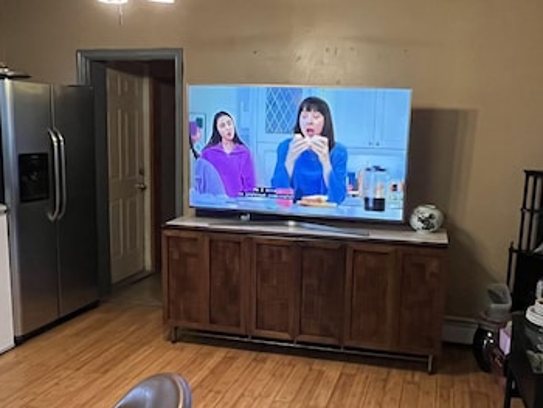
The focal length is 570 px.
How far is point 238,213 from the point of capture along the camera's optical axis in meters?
4.22

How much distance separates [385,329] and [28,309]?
2.46 meters

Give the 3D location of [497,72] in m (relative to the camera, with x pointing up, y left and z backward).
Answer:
(0.89, -1.52, -3.82)

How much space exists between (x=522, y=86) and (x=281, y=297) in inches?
84.1

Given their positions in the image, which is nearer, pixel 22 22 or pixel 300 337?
pixel 300 337

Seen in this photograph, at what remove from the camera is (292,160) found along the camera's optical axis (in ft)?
12.8

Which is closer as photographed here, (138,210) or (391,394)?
(391,394)

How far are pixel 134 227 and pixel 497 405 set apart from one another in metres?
3.59

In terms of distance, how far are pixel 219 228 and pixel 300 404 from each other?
127cm

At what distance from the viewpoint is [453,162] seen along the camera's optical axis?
3.96m

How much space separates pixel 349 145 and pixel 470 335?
5.36ft

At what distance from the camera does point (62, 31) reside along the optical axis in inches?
186

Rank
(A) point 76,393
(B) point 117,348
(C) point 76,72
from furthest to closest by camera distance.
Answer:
(C) point 76,72 > (B) point 117,348 > (A) point 76,393

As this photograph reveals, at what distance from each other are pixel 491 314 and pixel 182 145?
259 cm

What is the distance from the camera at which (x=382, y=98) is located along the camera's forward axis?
370cm

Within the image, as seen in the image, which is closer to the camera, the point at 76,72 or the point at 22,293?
the point at 22,293

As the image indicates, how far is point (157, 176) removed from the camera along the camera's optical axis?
5744mm

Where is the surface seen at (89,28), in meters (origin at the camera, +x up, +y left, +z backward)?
(1.41, 1.46, -4.67)

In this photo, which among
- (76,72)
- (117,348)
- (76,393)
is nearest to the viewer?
(76,393)

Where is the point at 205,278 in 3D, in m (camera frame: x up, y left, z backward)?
(-0.51, 0.45, -3.92)

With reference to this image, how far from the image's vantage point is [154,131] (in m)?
5.63

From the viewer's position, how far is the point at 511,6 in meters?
3.74

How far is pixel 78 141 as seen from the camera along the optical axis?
4385 millimetres
